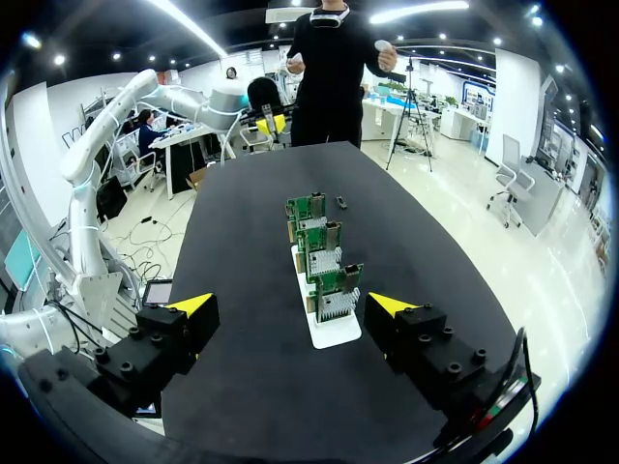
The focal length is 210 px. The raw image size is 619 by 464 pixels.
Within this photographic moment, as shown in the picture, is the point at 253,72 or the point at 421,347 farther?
the point at 253,72

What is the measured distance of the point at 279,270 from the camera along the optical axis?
1.336 feet

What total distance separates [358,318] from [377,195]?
373mm

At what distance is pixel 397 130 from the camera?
2.265 m

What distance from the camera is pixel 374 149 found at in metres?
2.763

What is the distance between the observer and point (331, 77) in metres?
0.811

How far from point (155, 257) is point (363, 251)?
1.794 m

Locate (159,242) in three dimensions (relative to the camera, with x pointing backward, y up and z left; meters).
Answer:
(-1.643, -0.155, 1.341)

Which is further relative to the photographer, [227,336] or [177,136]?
[177,136]

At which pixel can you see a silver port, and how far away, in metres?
(336, 306), 0.263 metres

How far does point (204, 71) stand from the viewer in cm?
438.0

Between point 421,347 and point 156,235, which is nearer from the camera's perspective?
point 421,347

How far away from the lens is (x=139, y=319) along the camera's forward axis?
6.2 cm

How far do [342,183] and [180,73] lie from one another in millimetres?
7095

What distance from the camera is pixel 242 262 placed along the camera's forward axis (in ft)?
1.414

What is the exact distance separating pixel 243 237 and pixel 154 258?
1548 mm

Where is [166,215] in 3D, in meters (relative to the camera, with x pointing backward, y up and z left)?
(-1.966, 0.125, 1.479)

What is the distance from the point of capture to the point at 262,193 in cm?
62.6
